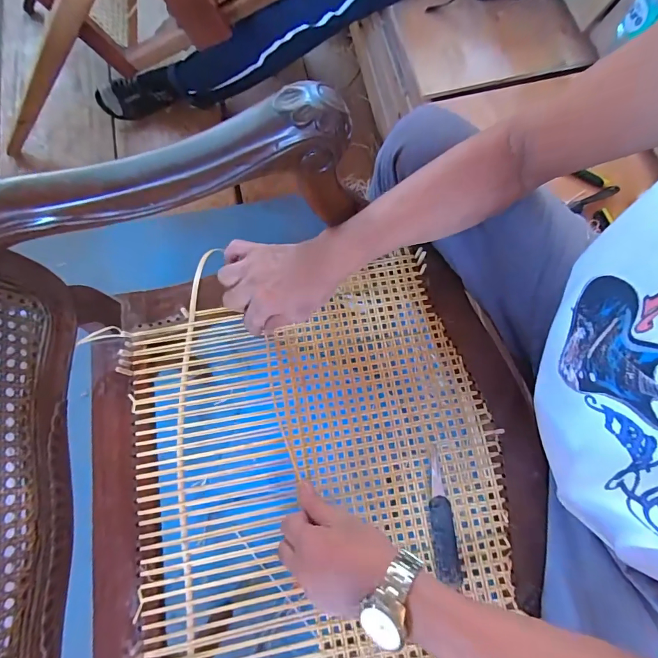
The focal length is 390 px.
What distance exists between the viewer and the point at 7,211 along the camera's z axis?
0.278m

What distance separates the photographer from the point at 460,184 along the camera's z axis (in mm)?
391

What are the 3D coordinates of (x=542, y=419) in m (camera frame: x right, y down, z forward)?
(0.243, 0.103, 0.441)

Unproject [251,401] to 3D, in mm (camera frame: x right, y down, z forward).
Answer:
(-97, 91, 487)

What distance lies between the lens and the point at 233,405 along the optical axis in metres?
0.485

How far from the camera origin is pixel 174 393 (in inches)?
19.17

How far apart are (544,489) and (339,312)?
32.6 centimetres

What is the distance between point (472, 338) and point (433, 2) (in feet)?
2.647

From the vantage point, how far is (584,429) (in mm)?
360

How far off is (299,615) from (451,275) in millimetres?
451

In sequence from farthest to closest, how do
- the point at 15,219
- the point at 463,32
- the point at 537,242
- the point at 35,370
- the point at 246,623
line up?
the point at 463,32 → the point at 537,242 → the point at 246,623 → the point at 35,370 → the point at 15,219

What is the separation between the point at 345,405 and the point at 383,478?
0.097 metres

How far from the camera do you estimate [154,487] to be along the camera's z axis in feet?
1.496

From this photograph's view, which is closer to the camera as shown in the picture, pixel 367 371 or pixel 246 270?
pixel 246 270

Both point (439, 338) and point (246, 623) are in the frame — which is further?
point (439, 338)

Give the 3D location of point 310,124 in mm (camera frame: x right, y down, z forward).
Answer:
(-14, -155, 295)

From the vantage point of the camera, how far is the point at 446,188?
0.394 m

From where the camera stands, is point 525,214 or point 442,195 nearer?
point 442,195

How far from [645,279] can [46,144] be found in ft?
4.287

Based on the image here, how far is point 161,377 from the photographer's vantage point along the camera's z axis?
0.492 m

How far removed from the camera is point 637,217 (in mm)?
282

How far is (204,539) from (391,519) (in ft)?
0.707

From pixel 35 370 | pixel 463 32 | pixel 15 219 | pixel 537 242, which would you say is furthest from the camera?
pixel 463 32
